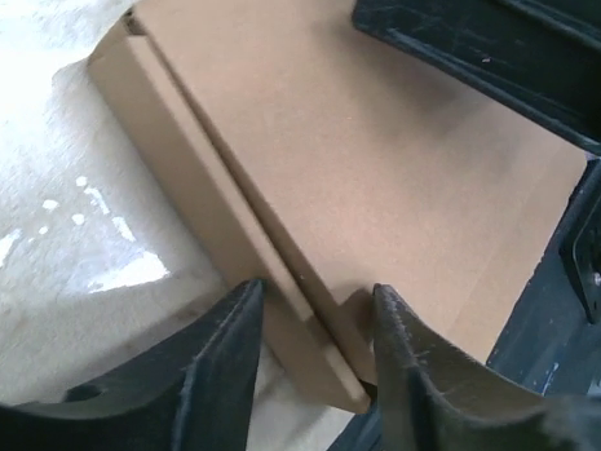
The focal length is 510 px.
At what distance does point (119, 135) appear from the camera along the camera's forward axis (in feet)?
0.487

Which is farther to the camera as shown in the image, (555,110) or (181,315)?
(181,315)

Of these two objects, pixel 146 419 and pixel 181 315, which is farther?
pixel 181 315

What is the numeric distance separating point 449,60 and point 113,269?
0.368ft

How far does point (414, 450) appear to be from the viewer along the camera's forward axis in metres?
0.067

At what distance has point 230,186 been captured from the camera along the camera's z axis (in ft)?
0.438

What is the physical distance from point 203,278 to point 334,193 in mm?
51

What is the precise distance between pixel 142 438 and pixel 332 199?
9.6cm

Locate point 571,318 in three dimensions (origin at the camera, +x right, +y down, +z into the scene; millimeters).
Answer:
(190, 65, 339)

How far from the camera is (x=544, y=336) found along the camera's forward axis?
31.2 cm

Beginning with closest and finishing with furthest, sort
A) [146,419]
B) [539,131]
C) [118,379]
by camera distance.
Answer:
[146,419] → [118,379] → [539,131]

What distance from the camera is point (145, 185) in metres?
0.153

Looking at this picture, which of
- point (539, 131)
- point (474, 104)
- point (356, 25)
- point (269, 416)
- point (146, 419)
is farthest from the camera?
point (539, 131)

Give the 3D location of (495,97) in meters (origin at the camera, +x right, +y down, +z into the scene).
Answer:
(0.055, -0.036, 0.138)

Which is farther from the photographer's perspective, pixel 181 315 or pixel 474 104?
pixel 474 104

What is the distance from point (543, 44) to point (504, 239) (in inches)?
3.57

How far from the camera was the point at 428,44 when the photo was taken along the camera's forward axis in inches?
5.56

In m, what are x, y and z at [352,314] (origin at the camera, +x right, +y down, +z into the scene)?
(0.015, 0.025, 0.145)

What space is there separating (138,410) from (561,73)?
5.13 inches

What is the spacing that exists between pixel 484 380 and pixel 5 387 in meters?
0.113

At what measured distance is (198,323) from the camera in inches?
4.34

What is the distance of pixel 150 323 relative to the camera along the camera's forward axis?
152mm

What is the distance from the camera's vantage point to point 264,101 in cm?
13.8
